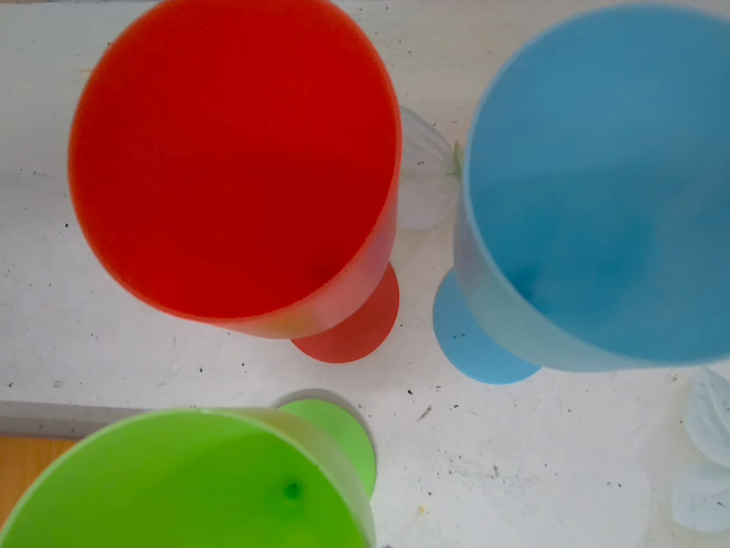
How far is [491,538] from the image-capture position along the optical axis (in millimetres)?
228

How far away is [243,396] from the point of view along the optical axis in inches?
10.19

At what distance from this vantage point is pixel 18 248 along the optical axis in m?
0.296

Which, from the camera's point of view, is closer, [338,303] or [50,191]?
[338,303]

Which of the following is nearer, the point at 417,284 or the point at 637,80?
the point at 637,80

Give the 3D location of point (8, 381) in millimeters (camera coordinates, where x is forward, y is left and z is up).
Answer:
(274, 222, -63)

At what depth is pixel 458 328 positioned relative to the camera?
10.09 inches

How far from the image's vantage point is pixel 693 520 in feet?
0.727

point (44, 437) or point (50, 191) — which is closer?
point (44, 437)

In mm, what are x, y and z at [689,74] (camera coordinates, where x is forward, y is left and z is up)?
(118, -85, 48)

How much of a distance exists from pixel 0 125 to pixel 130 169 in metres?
0.277

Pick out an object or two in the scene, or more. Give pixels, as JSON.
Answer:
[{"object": "red glass", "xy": [236, 148]}, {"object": "light-blue glass", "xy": [655, 181]}]

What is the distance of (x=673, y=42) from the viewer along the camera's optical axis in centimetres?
11.5

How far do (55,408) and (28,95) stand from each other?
0.204 metres

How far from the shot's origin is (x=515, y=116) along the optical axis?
126 mm

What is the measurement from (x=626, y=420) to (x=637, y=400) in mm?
13

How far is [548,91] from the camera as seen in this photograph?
0.126 metres

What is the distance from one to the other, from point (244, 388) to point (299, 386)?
0.033m
